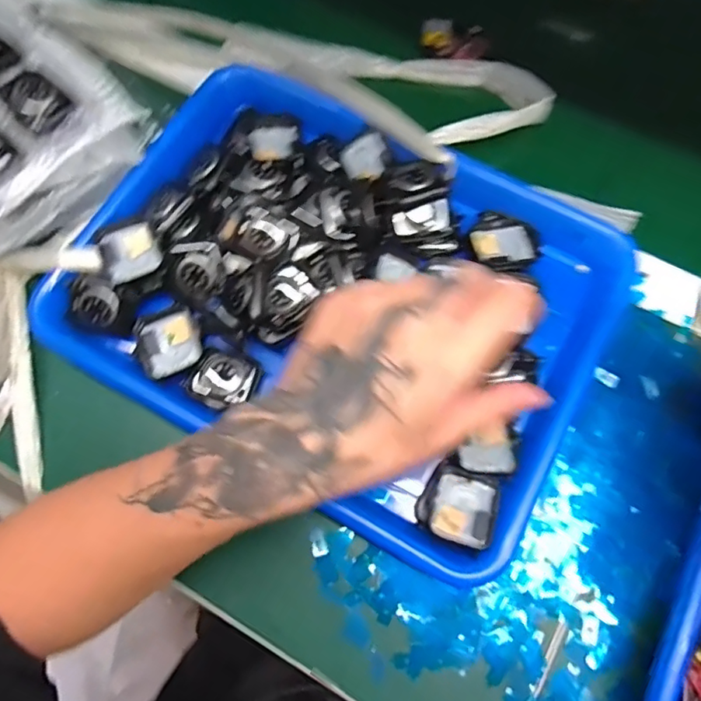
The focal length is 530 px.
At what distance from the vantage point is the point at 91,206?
374 mm

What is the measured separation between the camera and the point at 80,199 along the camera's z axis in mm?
364

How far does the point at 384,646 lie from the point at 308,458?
0.483 feet

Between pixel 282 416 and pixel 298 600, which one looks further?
pixel 298 600

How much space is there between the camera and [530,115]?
1.296ft

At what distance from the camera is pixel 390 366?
22.4 centimetres

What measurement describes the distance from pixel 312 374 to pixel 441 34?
13.18 inches

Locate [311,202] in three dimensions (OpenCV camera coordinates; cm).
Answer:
(-2.7, -10.0, 36.2)

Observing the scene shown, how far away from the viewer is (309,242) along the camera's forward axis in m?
0.357

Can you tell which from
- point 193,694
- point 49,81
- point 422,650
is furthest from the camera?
point 193,694

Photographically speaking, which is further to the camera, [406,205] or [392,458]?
[406,205]

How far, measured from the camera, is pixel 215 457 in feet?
0.795

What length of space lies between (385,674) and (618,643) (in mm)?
133

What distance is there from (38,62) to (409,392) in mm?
333

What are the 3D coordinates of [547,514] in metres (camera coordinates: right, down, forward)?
(0.119, 0.099, 0.322)

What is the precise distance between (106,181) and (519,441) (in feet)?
1.054

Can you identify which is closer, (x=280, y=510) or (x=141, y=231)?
(x=280, y=510)

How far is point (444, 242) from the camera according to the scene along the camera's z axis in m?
0.364

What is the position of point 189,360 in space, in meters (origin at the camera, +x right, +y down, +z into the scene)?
(-0.101, 0.006, 0.334)

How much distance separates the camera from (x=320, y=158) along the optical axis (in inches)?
15.11

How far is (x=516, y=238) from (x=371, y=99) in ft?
0.576

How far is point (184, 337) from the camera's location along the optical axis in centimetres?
34.3

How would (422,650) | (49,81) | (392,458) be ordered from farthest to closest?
(49,81) > (422,650) > (392,458)
